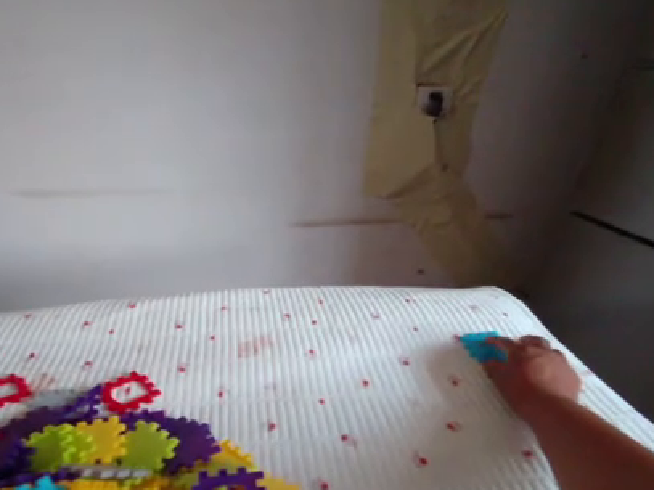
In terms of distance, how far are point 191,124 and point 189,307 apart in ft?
2.62

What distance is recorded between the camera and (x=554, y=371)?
47.8 cm

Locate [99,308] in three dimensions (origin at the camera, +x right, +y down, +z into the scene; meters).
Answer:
(-0.295, 0.109, 0.628)

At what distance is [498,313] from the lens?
65.3 cm

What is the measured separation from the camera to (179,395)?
1.572 ft

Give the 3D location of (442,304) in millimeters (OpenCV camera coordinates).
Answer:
(151, 108, 671)

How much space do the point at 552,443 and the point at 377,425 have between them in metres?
0.15

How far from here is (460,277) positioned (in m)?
1.59

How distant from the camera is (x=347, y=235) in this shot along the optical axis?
4.819ft

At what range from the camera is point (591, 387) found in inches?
20.22

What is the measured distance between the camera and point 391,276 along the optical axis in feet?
5.03

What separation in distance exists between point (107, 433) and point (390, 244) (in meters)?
1.19

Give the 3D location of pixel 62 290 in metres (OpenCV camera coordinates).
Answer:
(-0.737, 0.171, 1.348)

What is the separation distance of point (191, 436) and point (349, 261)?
112.0cm

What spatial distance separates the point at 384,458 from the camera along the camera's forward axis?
0.41 metres

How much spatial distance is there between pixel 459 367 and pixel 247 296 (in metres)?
0.30

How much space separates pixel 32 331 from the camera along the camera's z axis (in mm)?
580

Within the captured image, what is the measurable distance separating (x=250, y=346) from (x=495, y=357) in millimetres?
270

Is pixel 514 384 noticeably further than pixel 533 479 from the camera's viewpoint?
Yes
